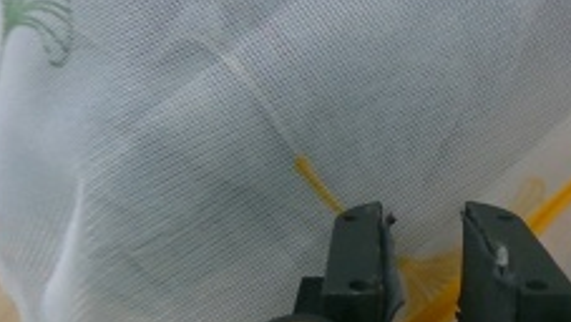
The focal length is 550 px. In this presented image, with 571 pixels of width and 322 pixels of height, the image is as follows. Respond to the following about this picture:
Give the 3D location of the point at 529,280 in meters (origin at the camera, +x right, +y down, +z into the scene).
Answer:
(0.034, 0.017, 0.072)

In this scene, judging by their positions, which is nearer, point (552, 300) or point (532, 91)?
point (552, 300)

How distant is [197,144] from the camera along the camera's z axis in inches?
4.46

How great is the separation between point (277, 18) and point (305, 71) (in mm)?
11

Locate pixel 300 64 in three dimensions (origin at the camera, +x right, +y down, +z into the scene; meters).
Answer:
(0.003, -0.019, 0.111)

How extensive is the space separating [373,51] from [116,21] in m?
0.051

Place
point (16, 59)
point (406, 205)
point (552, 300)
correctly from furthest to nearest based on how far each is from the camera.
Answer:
point (16, 59) > point (406, 205) > point (552, 300)

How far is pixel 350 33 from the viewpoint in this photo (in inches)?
4.34

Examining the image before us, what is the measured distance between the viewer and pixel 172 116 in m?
0.113

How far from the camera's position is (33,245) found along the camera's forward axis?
13.1cm

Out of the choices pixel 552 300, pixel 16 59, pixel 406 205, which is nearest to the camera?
pixel 552 300

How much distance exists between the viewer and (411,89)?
0.114 m

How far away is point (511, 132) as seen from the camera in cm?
11.9

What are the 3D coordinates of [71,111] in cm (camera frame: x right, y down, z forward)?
(-4.3, -1.0, 12.2)

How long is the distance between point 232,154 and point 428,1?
0.163ft

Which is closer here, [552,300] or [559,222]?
[552,300]

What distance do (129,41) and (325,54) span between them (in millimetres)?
39

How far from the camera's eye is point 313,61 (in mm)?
111

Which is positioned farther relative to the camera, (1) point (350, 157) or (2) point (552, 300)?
(1) point (350, 157)

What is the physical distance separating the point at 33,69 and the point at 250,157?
0.050m

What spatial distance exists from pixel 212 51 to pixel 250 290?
4.7 centimetres

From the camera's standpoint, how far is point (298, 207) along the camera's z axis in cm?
11.4

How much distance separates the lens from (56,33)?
123mm
